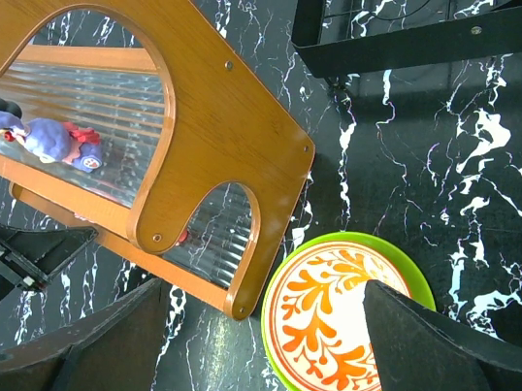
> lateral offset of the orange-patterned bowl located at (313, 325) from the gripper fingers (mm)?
I'd say 40 mm right.
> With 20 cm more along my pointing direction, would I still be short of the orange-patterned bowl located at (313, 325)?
no
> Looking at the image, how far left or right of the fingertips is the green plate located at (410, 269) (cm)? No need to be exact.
Should be 11 cm right.
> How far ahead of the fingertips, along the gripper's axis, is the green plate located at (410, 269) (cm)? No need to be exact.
Still 9 cm.
